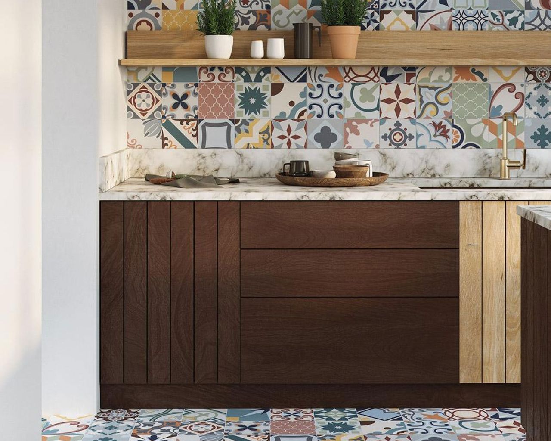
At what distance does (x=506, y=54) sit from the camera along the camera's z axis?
346 cm

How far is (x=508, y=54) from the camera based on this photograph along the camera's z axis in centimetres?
346

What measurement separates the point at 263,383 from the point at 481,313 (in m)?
0.92

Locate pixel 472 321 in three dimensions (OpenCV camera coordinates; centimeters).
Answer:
(79, 40, 293)

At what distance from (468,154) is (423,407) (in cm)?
126

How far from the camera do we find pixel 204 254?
2.90 meters

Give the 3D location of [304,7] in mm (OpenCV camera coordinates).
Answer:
(139, -1021, 3510)

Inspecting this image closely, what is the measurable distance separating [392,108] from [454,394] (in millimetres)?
1371

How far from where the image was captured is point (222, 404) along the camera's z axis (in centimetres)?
298

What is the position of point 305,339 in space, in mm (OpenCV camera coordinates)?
(119, 475, 2922)

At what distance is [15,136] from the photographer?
1.76 m

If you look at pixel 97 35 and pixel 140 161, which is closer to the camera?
pixel 97 35

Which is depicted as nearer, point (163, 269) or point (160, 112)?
point (163, 269)

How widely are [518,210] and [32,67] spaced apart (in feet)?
4.88

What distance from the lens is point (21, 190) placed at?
182 cm

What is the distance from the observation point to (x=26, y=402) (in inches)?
73.0

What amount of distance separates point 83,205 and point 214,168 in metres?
0.85

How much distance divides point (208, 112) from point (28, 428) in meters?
1.99

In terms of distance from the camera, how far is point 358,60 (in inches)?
131

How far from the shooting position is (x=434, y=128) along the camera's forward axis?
3.54m

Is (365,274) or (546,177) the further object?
(546,177)
